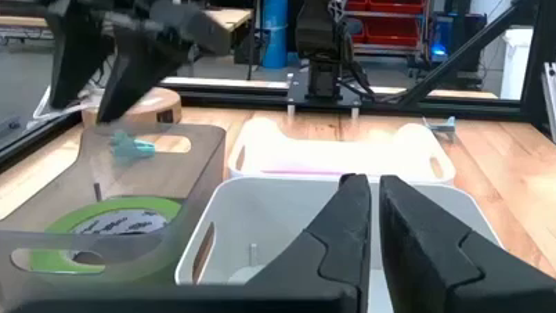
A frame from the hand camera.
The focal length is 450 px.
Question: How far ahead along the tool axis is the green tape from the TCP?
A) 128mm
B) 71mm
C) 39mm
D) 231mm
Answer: A)

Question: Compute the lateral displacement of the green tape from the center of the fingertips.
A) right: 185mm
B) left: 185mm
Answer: B)

